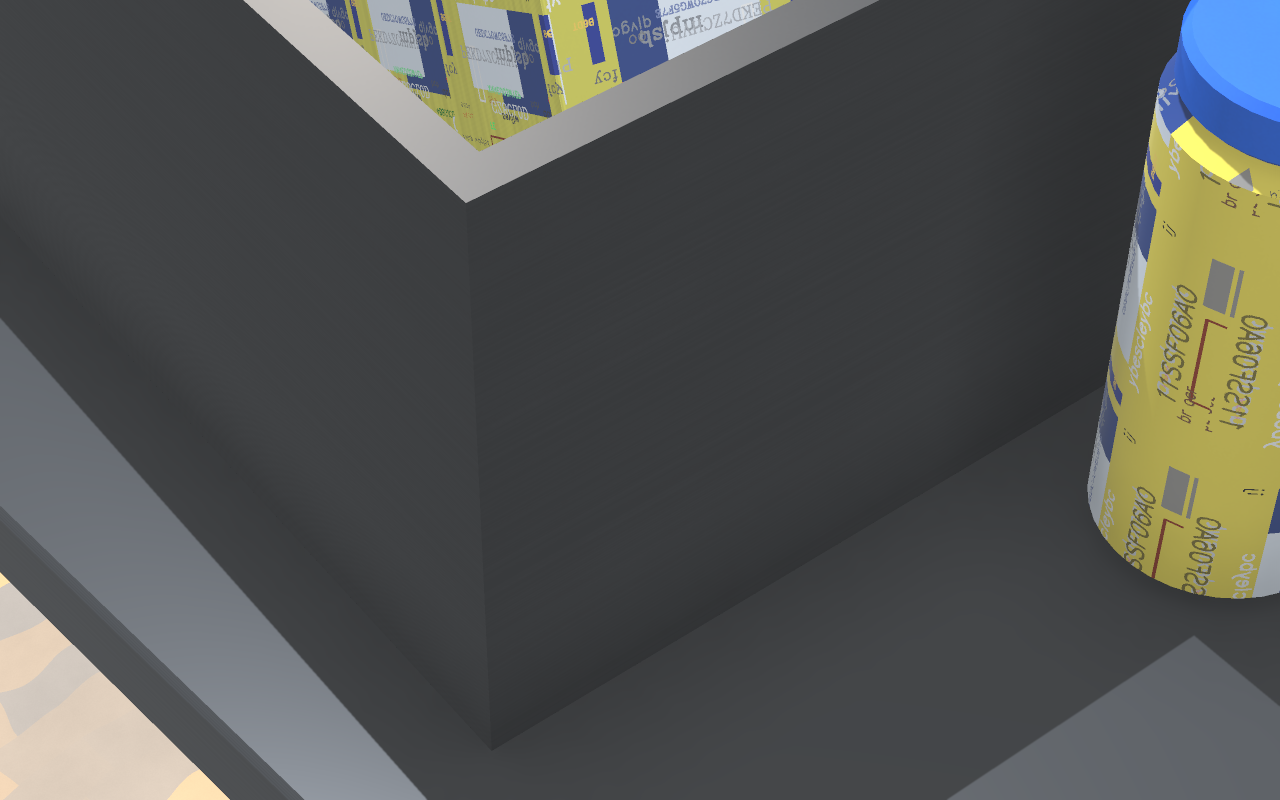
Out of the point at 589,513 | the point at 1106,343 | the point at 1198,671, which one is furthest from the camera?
the point at 1106,343

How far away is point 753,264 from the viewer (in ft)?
1.998

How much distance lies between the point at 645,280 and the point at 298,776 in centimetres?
15.2

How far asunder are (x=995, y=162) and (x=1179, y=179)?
0.050 m

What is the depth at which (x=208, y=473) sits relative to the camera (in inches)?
28.30

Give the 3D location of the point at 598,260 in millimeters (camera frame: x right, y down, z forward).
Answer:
(-8, -28, 573)

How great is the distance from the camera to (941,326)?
2.211ft

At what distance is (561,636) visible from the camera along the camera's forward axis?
64.8 centimetres

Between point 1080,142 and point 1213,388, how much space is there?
0.226ft

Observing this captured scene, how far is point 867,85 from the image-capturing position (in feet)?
1.959

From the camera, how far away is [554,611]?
0.640 meters

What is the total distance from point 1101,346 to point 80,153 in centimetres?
26.5

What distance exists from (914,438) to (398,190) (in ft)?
0.614

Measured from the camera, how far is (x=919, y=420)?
2.275 feet

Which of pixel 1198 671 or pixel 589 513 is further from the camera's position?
pixel 1198 671

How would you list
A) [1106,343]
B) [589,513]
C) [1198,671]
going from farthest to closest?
[1106,343], [1198,671], [589,513]

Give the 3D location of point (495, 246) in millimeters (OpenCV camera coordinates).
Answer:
(-28, -30, 550)

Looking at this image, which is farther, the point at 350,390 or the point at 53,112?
the point at 53,112

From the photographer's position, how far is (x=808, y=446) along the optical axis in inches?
26.28

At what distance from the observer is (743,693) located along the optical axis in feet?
2.199

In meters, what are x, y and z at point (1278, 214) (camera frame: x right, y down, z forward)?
(0.135, -0.039, 0.598)
